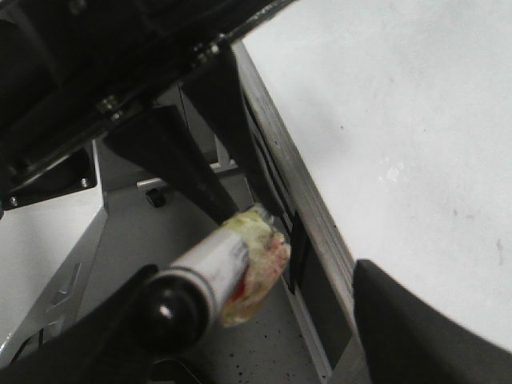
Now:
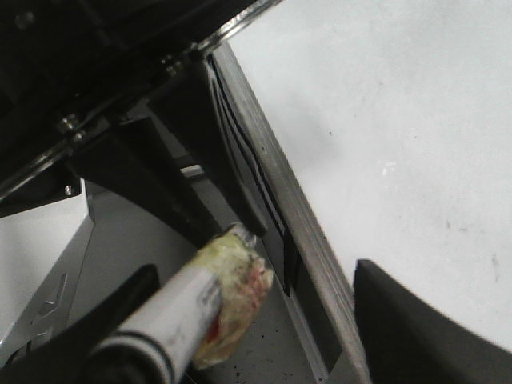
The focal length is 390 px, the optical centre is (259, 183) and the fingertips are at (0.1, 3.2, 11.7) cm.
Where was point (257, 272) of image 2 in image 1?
[278, 242]
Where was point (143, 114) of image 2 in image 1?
[170, 101]
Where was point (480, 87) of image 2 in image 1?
[487, 82]
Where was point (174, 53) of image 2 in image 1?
[205, 42]
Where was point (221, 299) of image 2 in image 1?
[248, 259]
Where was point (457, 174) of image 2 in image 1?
[464, 164]
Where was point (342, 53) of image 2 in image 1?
[355, 51]
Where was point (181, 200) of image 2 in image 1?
[205, 180]
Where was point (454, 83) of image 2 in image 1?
[463, 79]
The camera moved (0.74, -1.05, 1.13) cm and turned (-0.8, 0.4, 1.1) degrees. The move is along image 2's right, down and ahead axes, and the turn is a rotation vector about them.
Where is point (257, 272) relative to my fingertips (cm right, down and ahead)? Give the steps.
Same point in image 1: (278, 242)
Lens distortion: small
Corrected for the turn = (278, 242) rotated by (0.8, -0.4, -1.1) degrees = (276, 236)
Shift in y = 236 - 272 = -36 px
Pixels from centre = 236 - 183 = 53 px
Depth = (focal length * move down - pixels from centre * move ahead) / shift = (390 * (-1.05) - 53 * 1.13) / (-36) = (-409.5 - 59.89) / (-36) = -469.39 / (-36) = 13.0 cm
Right of the camera = (x - centre x) * depth / focal length = (257 - 259) * 13.0 / 390 = -0.1 cm
Down from the camera = (y - centre y) * depth / focal length = (272 - 183) * 13.0 / 390 = 3.0 cm
From the fingertips = (right, down, depth) - fingertips = (-0.1, 3.0, 13.0) - (0.1, 3.2, 11.7) = (-0.2, -0.2, 1.3) cm
Between the fingers? maybe
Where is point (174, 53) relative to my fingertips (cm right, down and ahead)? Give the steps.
Same point in image 1: (205, 42)
Lens distortion: small
Corrected for the turn = (205, 42) rotated by (0.8, -0.4, -1.1) degrees = (199, 37)
Shift in x = 199 - 174 = 25 px
Pixels from centre = 199 - 259 = -60 px
Depth = (focal length * move right - pixels from centre * move ahead) / shift = (390 * 0.74 - (-60) * 1.13) / 25 = (288.6 - (-67.8)) / 25 = 356.4 / 25 = 14.3 cm
Right of the camera = (x - centre x) * depth / focal length = (174 - 259) * 14.3 / 390 = -3.1 cm
Down from the camera = (y - centre y) * depth / focal length = (53 - 183) * 14.3 / 390 = -4.8 cm
From the fingertips = (right, down, depth) - fingertips = (-3.1, -4.8, 14.3) - (0.1, 3.2, 11.7) = (-3.2, -8.0, 2.6) cm
Between the fingers? no
